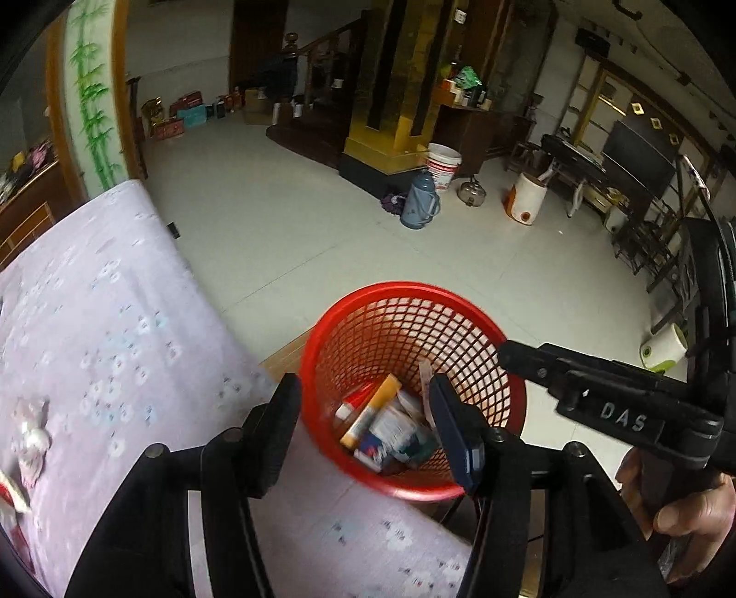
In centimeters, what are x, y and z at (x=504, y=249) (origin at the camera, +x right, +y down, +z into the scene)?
(96.2, -39.8, 178.9)

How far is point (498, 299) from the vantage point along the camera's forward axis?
1.458m

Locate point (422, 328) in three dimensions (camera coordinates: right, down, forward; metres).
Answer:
(0.065, 0.025, 0.321)

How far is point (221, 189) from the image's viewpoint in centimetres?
175.9

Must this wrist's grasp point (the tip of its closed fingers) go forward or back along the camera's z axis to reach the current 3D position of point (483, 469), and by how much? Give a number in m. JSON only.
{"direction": "back", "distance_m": 0.068}

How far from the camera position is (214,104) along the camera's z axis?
112.47 inches

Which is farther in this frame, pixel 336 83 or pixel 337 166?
pixel 336 83

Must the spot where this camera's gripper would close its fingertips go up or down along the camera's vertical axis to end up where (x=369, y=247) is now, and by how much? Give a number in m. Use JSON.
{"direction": "up", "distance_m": 0.361}

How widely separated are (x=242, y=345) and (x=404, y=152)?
187.0cm

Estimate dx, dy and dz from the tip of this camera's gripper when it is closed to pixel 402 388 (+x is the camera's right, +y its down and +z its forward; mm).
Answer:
(45, 68, 212)

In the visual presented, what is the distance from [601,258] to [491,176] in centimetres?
151.5

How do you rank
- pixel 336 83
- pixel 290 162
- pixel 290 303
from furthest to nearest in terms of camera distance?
pixel 336 83 > pixel 290 162 > pixel 290 303

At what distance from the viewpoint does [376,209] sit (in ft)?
5.905

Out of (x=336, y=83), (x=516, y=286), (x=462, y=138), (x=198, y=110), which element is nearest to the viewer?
(x=516, y=286)

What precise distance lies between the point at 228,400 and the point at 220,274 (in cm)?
123.8

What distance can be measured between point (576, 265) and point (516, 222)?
0.652m

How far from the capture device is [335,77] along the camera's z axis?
2.333 m

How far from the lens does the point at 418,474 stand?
0.233m

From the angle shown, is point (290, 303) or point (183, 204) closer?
point (290, 303)

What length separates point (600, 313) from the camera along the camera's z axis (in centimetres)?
159.1

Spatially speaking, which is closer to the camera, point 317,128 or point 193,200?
point 193,200

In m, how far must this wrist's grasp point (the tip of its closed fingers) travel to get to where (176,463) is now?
0.091

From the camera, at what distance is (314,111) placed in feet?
7.887

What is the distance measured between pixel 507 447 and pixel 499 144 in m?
4.123

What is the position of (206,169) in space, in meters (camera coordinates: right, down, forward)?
(-1.384, -1.182, 1.953)

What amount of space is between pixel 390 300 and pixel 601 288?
249.1 cm

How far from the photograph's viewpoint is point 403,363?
1.173 feet
